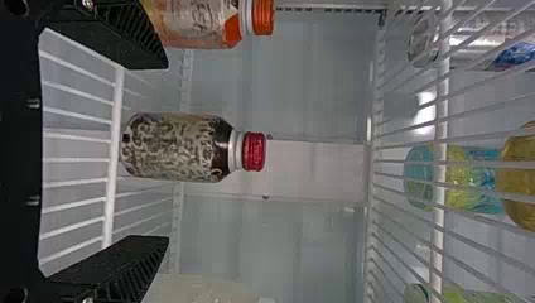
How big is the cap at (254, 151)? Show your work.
Physical span ~ 3.5 cm
Edge pixels: (254, 133), (254, 171)
Span in pixels = 171 - 133 = 38 px
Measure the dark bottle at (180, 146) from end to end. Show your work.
Physical span ~ 12.8 cm
Edge pixels: (121, 143), (264, 152)
Span in pixels = sqrt((264 - 121)**2 + (152 - 143)**2) = 143 px
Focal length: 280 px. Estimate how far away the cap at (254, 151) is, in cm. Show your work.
Depth = focal length * physical span / span in pixels = 280 * 3.5 / 38 = 25.8 cm
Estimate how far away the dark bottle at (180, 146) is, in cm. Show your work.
Depth = focal length * physical span / span in pixels = 280 * 12.8 / 143 = 25.1 cm
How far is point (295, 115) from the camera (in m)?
0.416
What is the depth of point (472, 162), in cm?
17.6
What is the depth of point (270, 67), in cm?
42.0
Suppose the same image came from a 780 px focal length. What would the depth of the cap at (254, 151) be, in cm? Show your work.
Depth = focal length * physical span / span in pixels = 780 * 3.5 / 38 = 71.8 cm
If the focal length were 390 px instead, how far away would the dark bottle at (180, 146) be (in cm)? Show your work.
Depth = focal length * physical span / span in pixels = 390 * 12.8 / 143 = 34.9 cm
